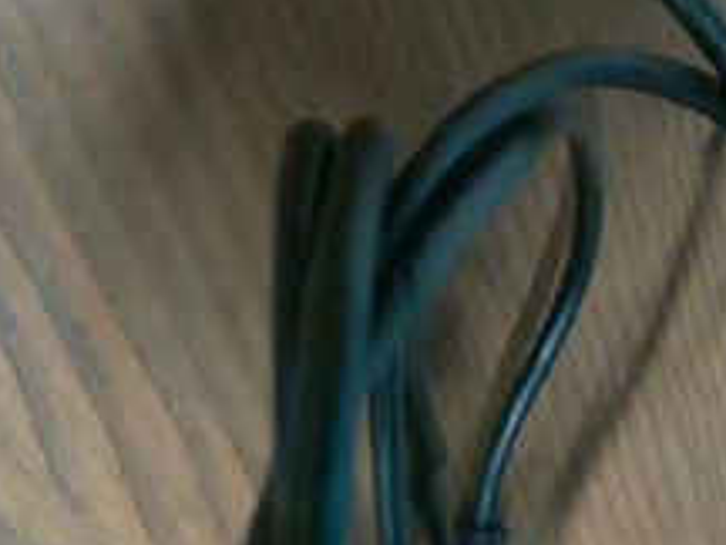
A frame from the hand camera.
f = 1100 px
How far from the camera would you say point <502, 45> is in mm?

178

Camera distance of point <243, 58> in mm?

160

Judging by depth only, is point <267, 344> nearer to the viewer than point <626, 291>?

yes

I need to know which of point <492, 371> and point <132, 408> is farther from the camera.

point <492, 371>

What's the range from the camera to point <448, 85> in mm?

176

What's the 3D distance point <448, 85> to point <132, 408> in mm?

72

